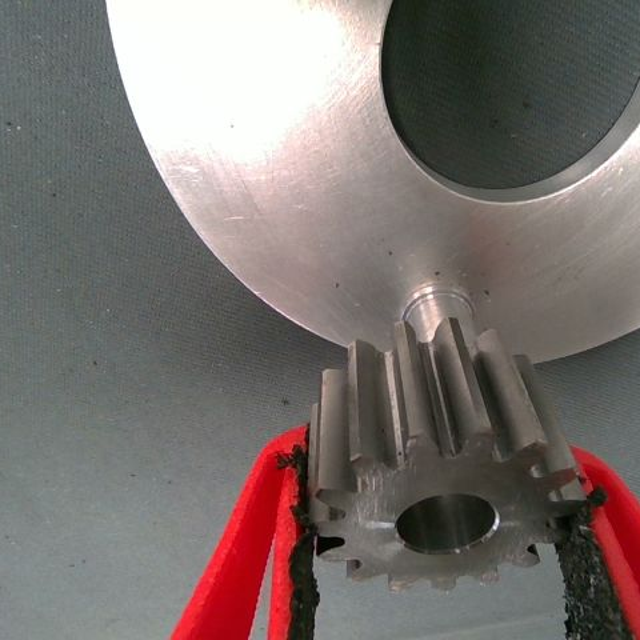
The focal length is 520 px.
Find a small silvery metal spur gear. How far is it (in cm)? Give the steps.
Location: (443, 463)
Edges: (309, 465), (567, 444)
Size in the image = √((567 - 309)² + (465 - 444)²) = 259 px
Physical size ≈ 3.7 cm
Depth = focal length × physical size / size in the image = 520 × 3.7 / 259 = 7.4 cm
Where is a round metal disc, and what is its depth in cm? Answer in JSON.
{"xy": [280, 154], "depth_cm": 9.3}
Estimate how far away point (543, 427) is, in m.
0.074
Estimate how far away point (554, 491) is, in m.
0.075
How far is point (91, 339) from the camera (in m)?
0.121
